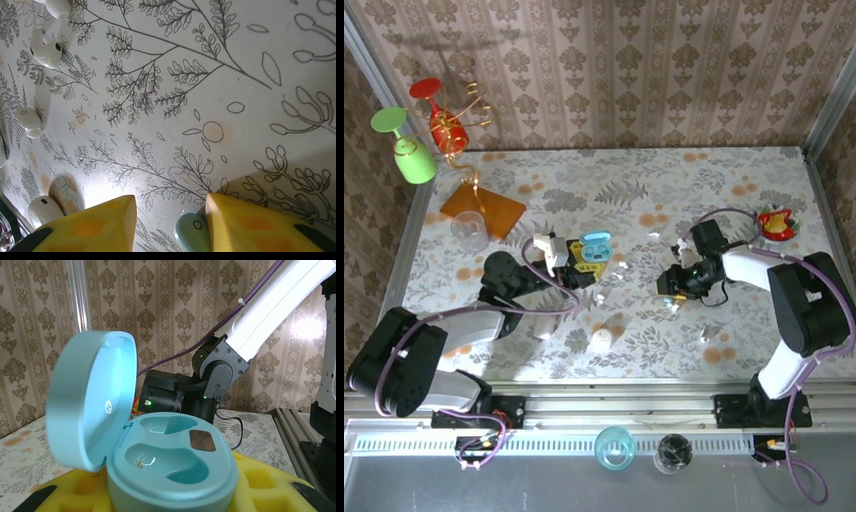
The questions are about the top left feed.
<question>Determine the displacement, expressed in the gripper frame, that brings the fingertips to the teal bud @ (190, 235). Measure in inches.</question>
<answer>right: 0.3, down: 0.5, back: 0.3</answer>
